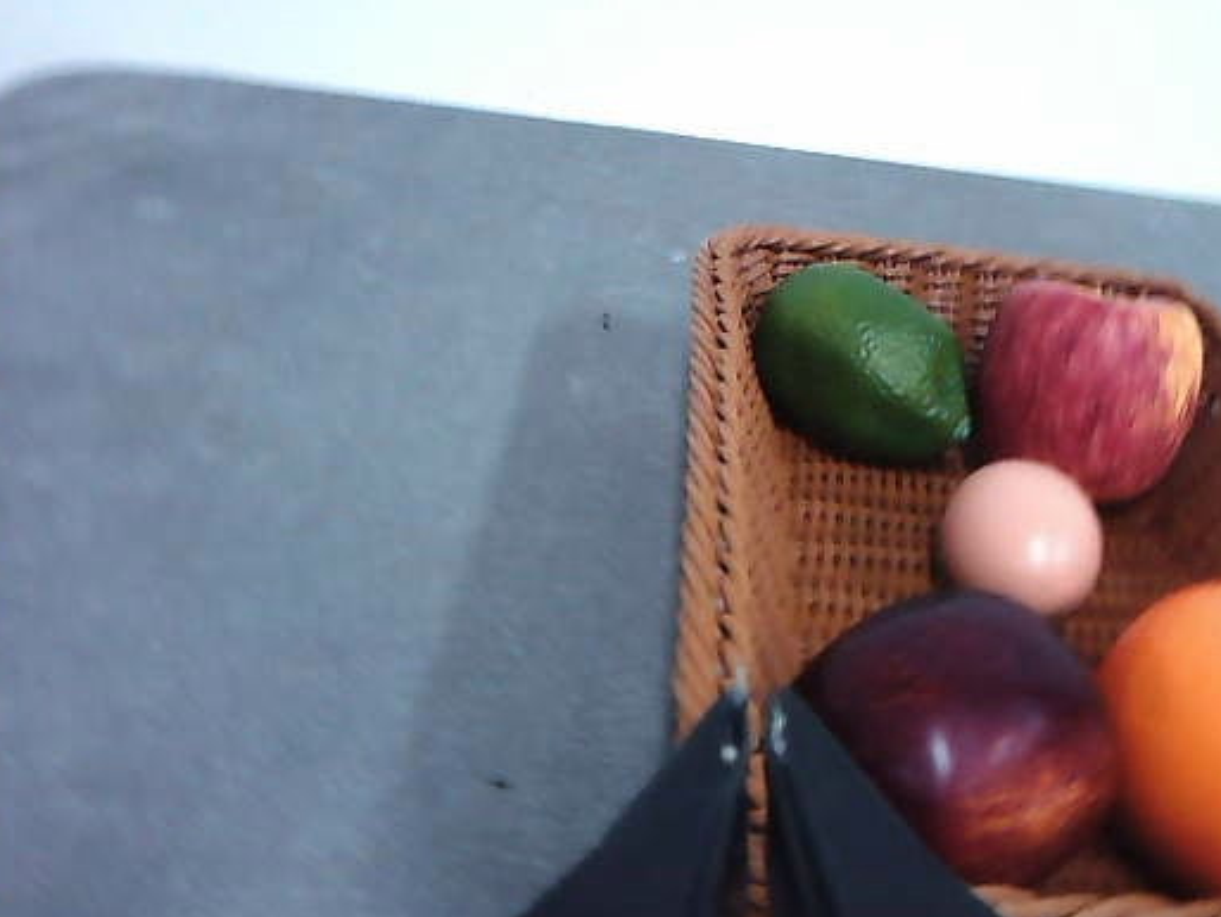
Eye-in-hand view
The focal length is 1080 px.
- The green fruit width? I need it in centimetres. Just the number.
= 7.9
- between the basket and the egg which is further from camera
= basket
